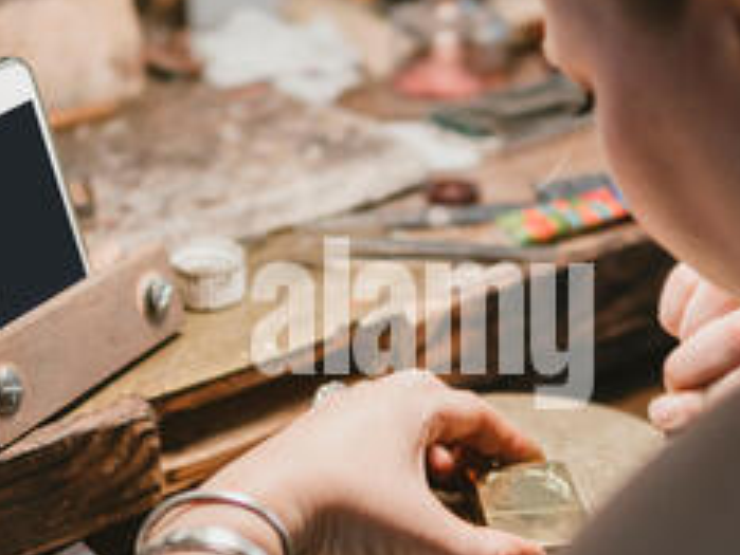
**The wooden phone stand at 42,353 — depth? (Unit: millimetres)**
886 millimetres

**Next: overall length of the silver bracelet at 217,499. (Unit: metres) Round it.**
0.05 metres

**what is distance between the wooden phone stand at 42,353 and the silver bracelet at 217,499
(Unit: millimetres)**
164 millimetres

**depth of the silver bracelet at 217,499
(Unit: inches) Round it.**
30 inches

